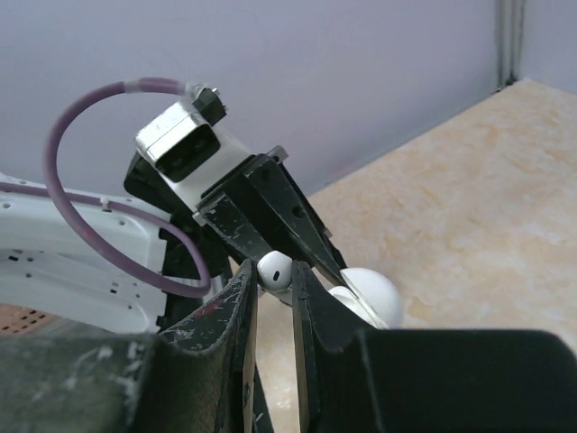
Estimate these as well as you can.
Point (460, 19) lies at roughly 0.67 m from the camera.
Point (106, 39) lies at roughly 0.52 m from the camera.
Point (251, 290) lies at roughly 0.11 m from the camera.
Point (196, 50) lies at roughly 0.57 m from the camera.
